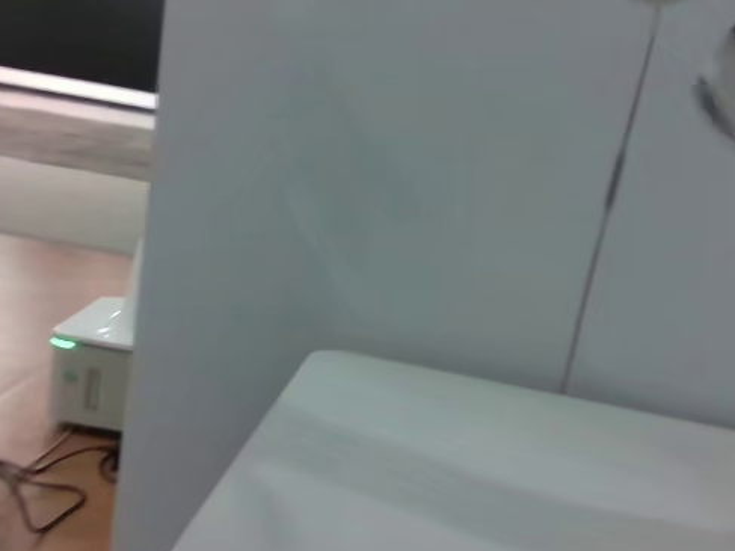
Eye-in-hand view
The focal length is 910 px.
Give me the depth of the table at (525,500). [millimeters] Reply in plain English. That's 558 mm.
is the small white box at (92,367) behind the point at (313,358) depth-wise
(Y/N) Y
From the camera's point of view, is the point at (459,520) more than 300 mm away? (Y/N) Y
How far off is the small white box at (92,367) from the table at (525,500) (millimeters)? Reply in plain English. Straight line: 1762 mm.
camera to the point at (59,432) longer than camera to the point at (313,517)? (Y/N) Y
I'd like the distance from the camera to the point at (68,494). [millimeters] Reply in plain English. Its depth is about 1905 mm.
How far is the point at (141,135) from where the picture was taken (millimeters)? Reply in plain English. 5413 mm or so.
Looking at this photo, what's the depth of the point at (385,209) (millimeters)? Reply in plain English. About 749 mm from the camera.
